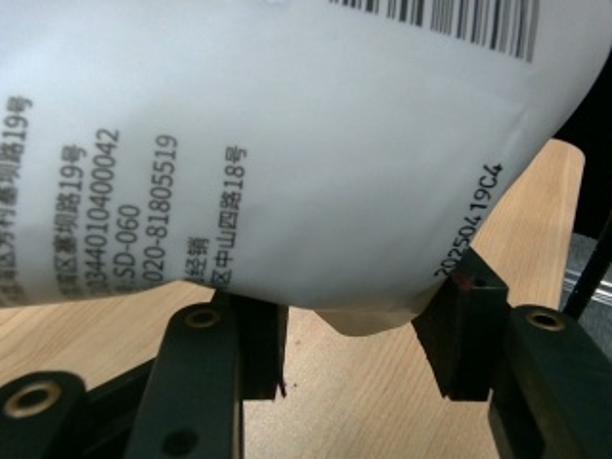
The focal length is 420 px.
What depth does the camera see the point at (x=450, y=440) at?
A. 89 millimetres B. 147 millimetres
B.
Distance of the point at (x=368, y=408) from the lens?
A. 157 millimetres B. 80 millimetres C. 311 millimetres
A.
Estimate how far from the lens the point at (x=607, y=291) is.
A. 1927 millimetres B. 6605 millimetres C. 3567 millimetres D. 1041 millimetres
D.
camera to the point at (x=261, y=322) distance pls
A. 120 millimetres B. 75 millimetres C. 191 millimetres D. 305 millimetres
B.
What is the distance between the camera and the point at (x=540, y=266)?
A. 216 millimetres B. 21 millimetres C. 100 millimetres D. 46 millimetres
A.
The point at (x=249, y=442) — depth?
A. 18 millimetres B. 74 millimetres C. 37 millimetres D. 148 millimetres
D.
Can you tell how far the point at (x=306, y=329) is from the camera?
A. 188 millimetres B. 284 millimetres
A.
